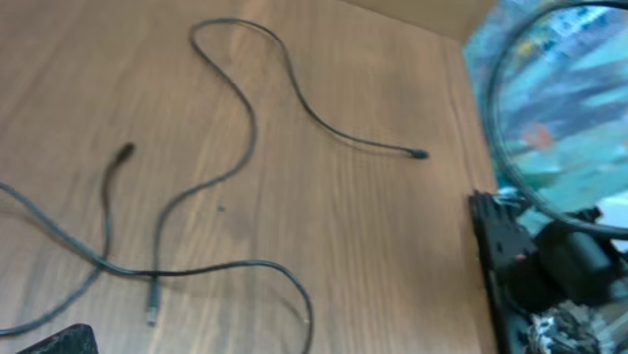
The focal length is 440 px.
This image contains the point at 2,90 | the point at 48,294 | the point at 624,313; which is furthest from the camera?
the point at 624,313

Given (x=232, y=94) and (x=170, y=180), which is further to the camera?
(x=232, y=94)

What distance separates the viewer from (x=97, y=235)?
41.9 centimetres

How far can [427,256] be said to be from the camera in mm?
528

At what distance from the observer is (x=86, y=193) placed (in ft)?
1.450

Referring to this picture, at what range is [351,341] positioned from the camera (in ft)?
1.422

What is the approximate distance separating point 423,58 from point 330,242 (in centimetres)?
45.4

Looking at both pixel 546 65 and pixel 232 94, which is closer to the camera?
pixel 232 94

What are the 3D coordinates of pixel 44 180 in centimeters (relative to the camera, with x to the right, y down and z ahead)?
(-27.1, 0.4, 43.7)

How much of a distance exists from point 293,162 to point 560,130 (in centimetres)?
81.4

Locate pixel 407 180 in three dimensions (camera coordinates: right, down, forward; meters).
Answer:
(0.128, 0.005, 0.596)

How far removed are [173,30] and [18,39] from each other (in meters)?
0.191

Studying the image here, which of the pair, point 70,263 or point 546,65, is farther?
point 546,65

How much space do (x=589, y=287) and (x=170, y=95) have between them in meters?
0.502

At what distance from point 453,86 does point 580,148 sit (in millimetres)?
549

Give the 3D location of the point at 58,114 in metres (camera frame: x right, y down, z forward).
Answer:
(-0.286, -0.069, 0.488)

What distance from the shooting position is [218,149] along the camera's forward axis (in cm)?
52.8

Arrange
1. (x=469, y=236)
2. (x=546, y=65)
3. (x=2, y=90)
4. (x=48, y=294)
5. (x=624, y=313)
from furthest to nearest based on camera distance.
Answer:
1. (x=624, y=313)
2. (x=546, y=65)
3. (x=469, y=236)
4. (x=2, y=90)
5. (x=48, y=294)

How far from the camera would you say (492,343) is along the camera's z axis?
1.580 ft

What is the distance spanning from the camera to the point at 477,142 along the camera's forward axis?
27.39 inches

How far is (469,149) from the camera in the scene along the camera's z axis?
679 millimetres

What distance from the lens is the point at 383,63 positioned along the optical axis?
2.445 feet

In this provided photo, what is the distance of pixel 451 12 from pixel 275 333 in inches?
27.31
